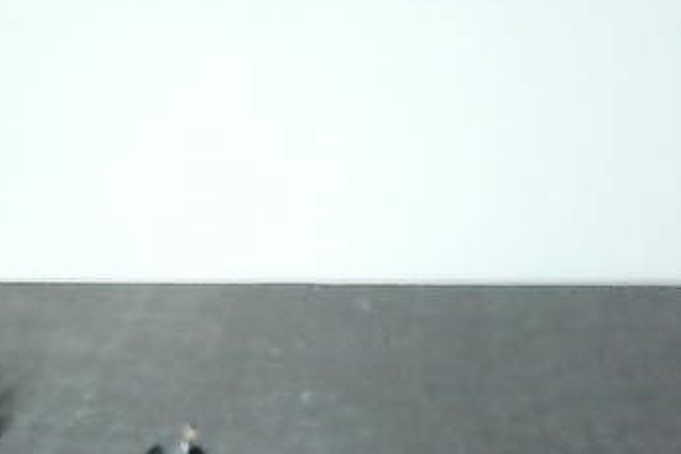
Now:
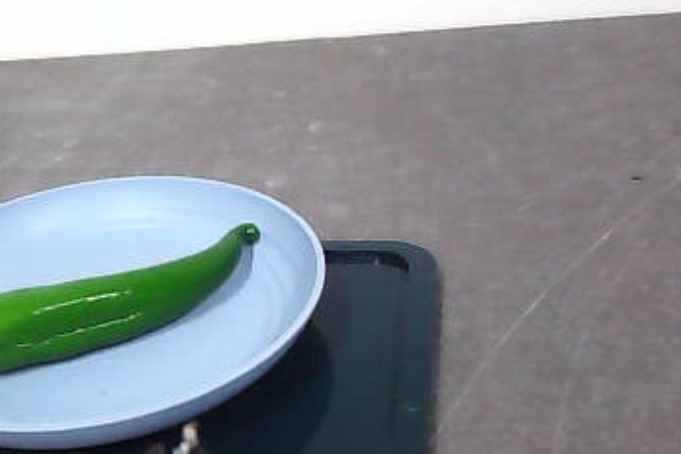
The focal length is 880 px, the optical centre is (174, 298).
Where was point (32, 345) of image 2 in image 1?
out of view
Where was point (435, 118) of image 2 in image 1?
[412, 398]
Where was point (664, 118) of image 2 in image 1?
[609, 420]
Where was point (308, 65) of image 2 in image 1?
[301, 316]
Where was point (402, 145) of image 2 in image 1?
[383, 429]
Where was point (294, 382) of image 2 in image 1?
out of view
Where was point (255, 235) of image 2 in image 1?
out of view
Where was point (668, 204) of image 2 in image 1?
out of view
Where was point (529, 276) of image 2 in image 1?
out of view
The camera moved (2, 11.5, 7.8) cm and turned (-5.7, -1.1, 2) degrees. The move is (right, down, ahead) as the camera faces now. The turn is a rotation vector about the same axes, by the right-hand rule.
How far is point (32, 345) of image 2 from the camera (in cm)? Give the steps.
In image 1: out of view, so can't triangulate
Estimated depth ≈ 35.7 cm
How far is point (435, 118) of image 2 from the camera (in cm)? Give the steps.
In image 1: (412, 398)
Lens distortion: small
With the camera's turn undone = (412, 398) rotated by (5.7, 1.1, -2) degrees = (431, 302)
Disparity in y = 302 − 118 = 184 px
Pixels from centre = 302 − 298 = 4 px
Depth = (focal length × move down − pixels from centre × move ahead) / disparity = (880 × 11.5 − 4 × 7.8) / 184 = (10120 − 31.2) / 184 = 10088.8 / 184 = 54.8 cm
